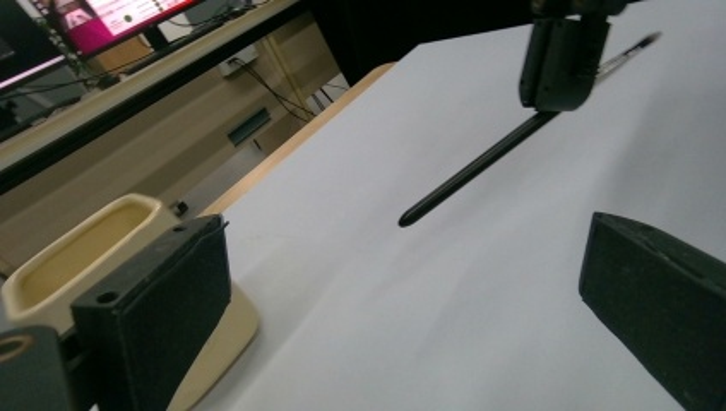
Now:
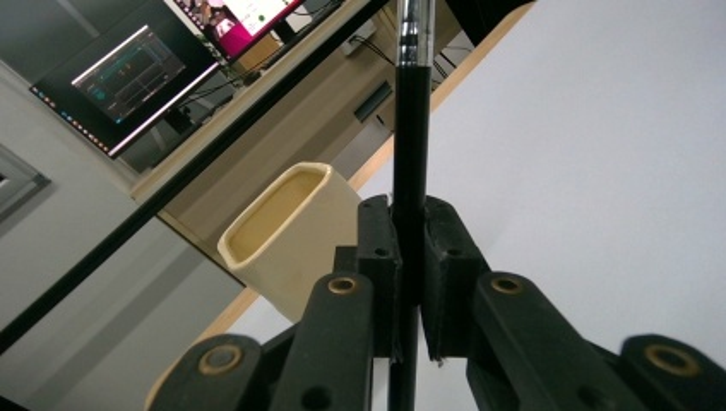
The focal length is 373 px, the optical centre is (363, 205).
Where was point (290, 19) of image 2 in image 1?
[163, 27]
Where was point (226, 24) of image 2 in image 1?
[80, 16]
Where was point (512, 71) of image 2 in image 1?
[369, 121]
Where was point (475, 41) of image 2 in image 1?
[350, 83]
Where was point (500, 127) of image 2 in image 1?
[352, 172]
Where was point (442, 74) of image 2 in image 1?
[320, 108]
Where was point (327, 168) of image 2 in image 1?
[156, 204]
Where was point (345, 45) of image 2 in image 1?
[223, 65]
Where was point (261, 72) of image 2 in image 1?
[121, 77]
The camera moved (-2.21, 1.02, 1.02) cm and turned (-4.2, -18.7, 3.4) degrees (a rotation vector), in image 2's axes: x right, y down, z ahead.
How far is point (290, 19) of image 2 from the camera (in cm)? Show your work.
Match in image 1: (163, 27)
Lens distortion: small
Without the rotation = (163, 27) rotated by (4.2, 18.7, -3.4) degrees = (287, 23)
Shift in y = 23 - 19 = 4 px, too small to triangulate
Depth: about 181.7 cm
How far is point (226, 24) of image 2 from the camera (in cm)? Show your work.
Match in image 1: (80, 16)
Lens distortion: small
Without the rotation = (80, 16) rotated by (4.2, 18.7, -3.4) degrees = (223, 28)
Shift in y = 28 - 24 = 4 px, too small to triangulate
Depth: about 161.9 cm
